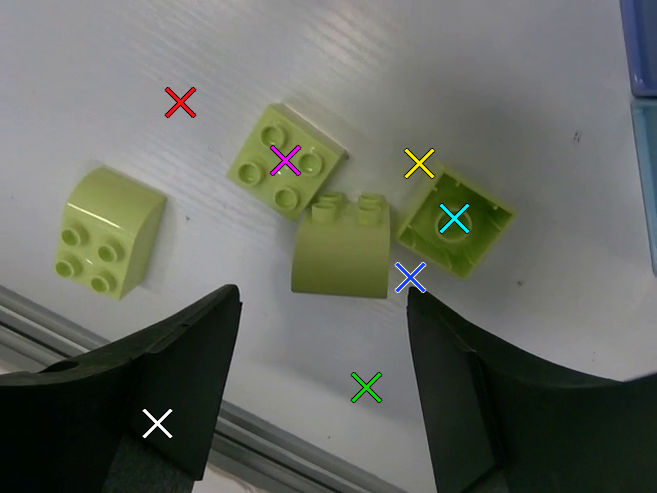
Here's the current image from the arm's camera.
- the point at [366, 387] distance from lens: 20.1 centimeters.
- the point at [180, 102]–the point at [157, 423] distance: 12.4 centimeters.
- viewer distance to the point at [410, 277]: 17.6 centimeters.
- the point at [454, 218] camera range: 14.6 centimeters.
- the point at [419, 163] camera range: 15.8 centimeters.
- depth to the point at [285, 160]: 14.6 centimeters.
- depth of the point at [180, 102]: 16.0 centimeters.
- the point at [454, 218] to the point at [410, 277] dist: 4.0 centimeters.
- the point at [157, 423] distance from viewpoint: 8.2 centimeters.
